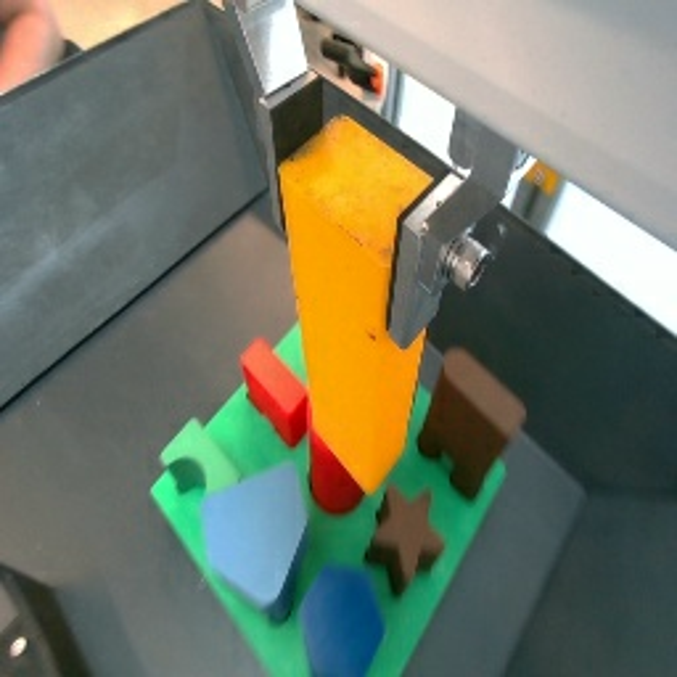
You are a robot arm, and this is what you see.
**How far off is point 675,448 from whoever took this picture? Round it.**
Point 675,448 lies at roughly 0.35 meters from the camera.

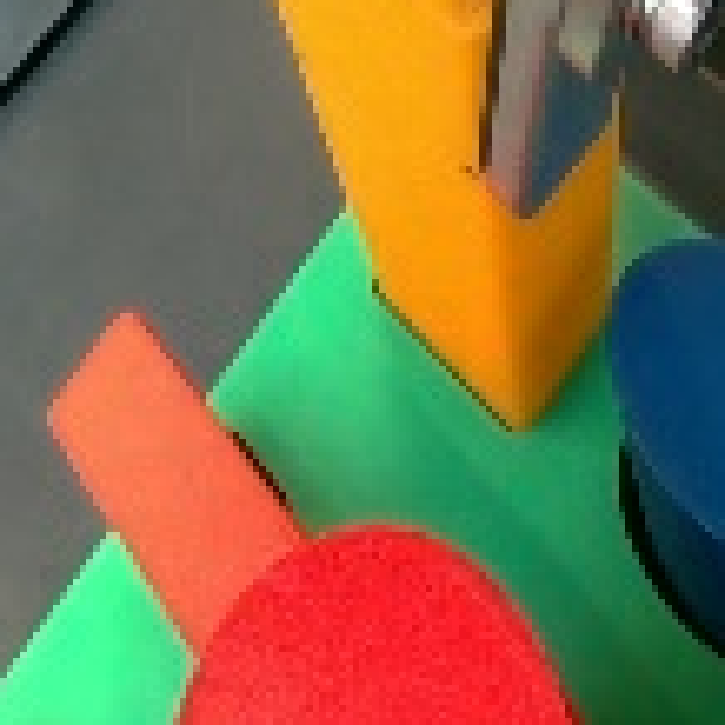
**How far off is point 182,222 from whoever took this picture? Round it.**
Point 182,222 lies at roughly 0.36 meters from the camera.

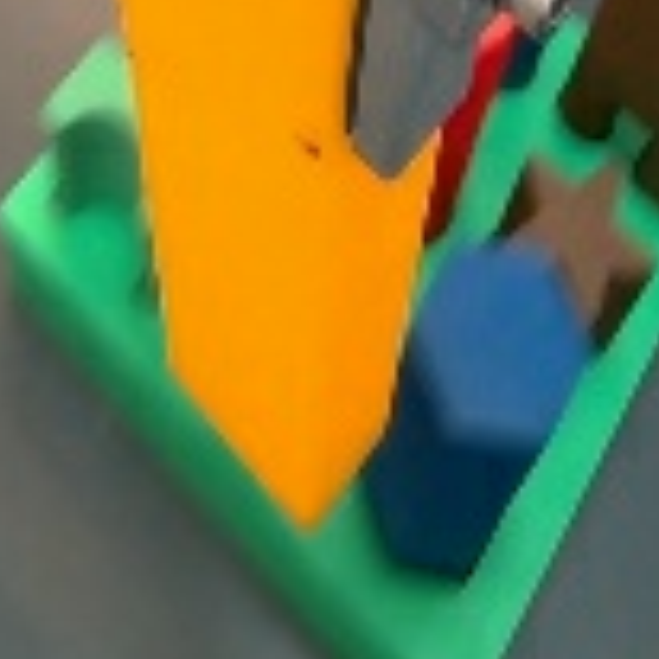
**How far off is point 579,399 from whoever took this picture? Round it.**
Point 579,399 lies at roughly 0.41 meters from the camera.

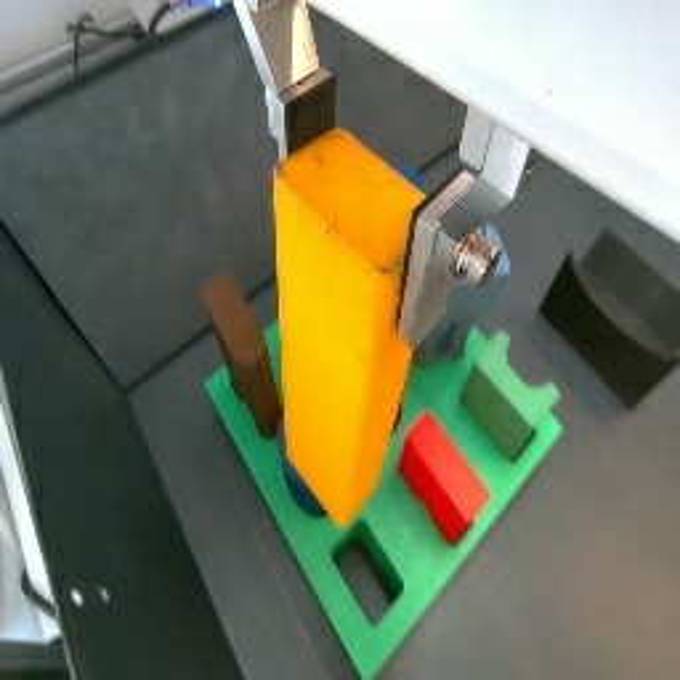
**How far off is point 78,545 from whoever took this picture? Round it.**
Point 78,545 lies at roughly 0.26 meters from the camera.

